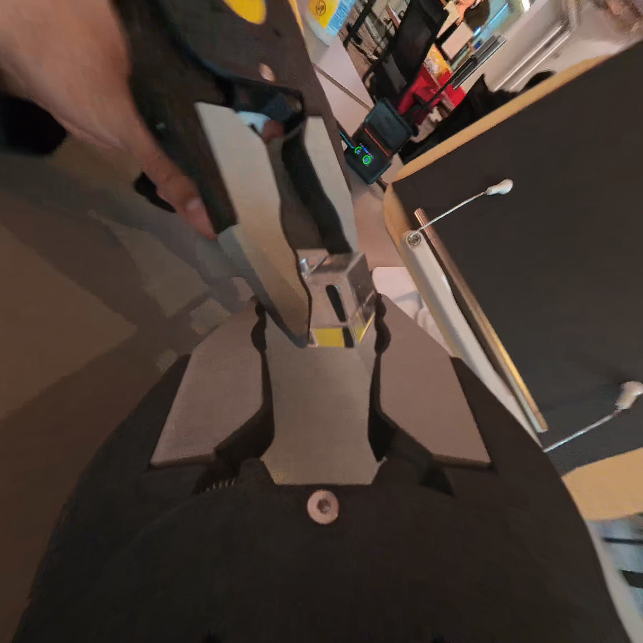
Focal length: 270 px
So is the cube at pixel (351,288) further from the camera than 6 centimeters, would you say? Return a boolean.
True
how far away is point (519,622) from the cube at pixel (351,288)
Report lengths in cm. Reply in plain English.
The direct distance between the cube at pixel (351,288) and point (519,622) works out to 10.4 centimeters.
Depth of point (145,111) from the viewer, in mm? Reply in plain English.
The z-distance from the camera to point (145,111) is 87 millimeters.
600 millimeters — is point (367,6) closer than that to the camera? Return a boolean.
False
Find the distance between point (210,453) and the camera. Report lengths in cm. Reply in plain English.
Along the camera's viewing axis, point (210,453) is 6.2 centimeters out.
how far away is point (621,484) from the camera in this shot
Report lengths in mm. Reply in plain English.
From the viewpoint of this photo, point (621,484) is 206 millimeters away.
